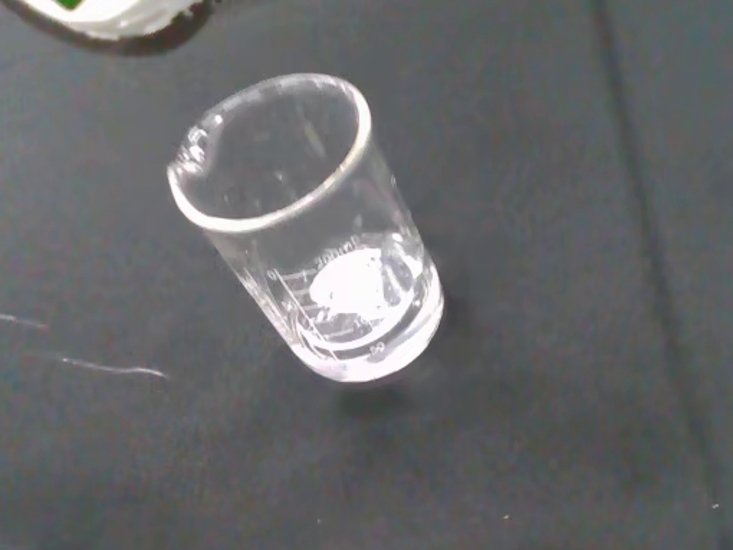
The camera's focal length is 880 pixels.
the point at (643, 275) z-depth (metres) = 0.320
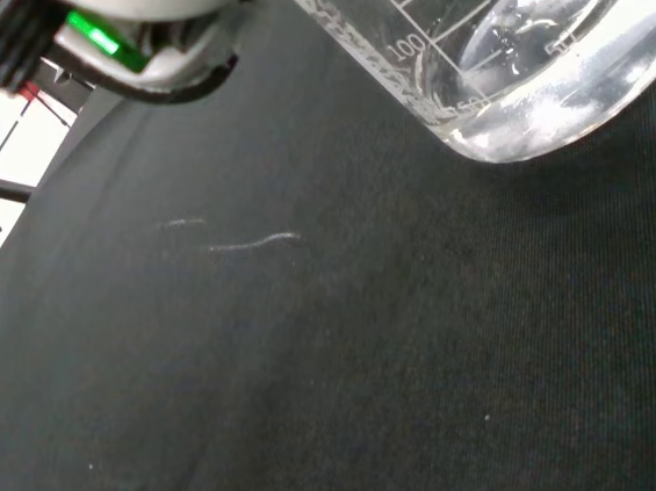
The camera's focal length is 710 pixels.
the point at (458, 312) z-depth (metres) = 0.142
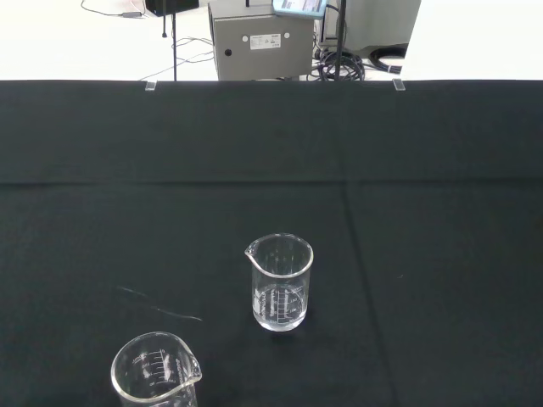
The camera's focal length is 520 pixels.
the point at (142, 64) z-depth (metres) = 2.572
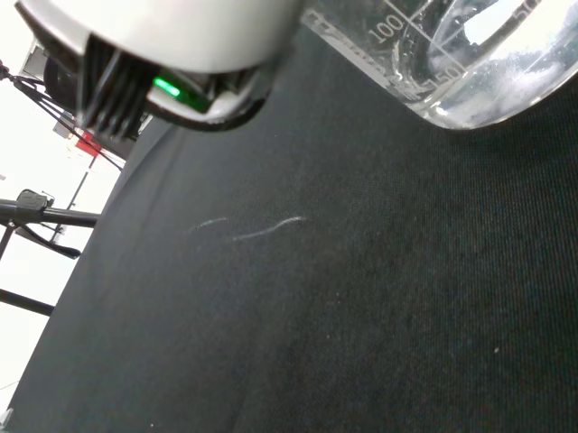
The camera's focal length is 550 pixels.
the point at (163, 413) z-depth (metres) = 0.218
